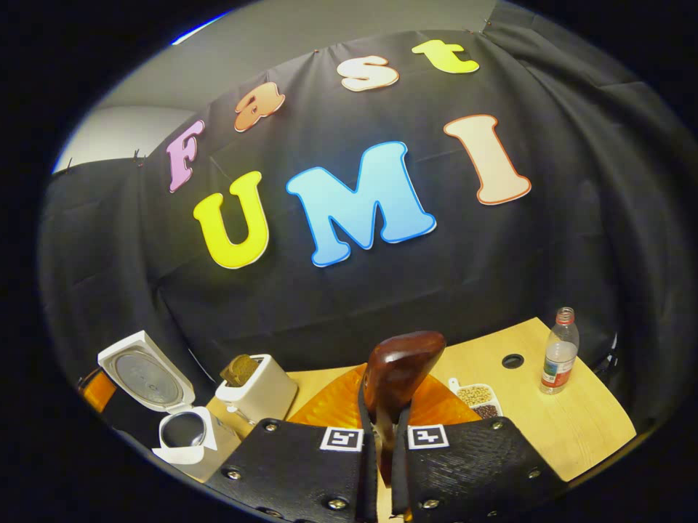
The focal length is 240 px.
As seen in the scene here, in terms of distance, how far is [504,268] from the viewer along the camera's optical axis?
541mm

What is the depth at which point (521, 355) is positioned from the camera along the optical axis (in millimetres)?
398

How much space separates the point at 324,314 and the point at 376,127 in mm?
653

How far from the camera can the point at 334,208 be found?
63.3 centimetres

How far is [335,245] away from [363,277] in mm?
131

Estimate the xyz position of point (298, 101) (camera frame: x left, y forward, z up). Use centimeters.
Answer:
(20.0, 60.3, 61.9)

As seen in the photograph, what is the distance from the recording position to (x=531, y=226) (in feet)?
1.626

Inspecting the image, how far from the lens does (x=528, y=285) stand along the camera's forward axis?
0.531 m

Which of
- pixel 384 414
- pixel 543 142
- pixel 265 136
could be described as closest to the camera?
pixel 384 414

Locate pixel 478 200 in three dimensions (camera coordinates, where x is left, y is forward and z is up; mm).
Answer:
(-339, 528, 190)

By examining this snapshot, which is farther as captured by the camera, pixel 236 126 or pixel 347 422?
pixel 236 126

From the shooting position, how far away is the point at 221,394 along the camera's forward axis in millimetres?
420

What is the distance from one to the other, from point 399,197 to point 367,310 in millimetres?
375

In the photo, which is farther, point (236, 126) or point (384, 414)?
point (236, 126)

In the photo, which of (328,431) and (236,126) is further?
(236,126)

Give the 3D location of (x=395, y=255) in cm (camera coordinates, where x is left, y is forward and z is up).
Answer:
(-12.4, 61.4, 1.9)

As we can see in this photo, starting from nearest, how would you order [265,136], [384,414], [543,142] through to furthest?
[384,414]
[543,142]
[265,136]

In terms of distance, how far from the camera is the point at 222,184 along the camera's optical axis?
70.8 cm

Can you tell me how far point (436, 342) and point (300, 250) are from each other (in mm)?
626

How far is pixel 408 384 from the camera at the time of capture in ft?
0.263

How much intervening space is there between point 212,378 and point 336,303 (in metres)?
0.857

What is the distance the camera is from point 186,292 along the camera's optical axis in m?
0.815

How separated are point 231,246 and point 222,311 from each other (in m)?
0.289
